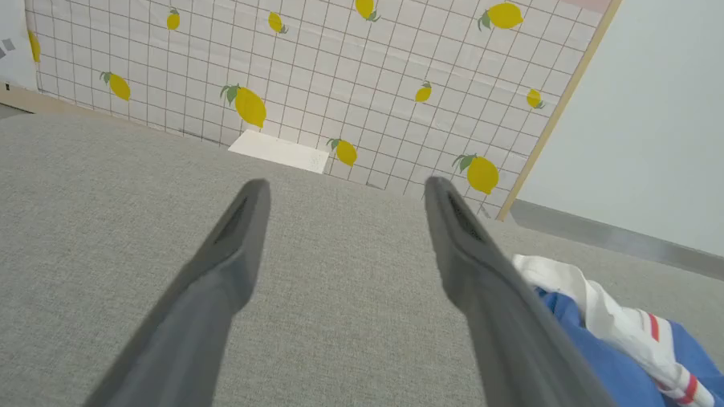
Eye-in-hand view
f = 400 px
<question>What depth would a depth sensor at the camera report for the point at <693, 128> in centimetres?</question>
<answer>105.9</answer>
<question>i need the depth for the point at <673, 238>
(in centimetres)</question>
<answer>124.8</answer>
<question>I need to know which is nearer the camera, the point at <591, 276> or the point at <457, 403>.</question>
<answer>point at <457, 403></answer>
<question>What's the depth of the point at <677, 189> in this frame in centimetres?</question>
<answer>115.9</answer>
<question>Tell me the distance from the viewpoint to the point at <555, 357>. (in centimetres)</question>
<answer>6.3</answer>
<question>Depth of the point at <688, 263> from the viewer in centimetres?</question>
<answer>128.7</answer>
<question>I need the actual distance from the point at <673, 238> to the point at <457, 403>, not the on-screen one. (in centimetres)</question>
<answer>133.5</answer>
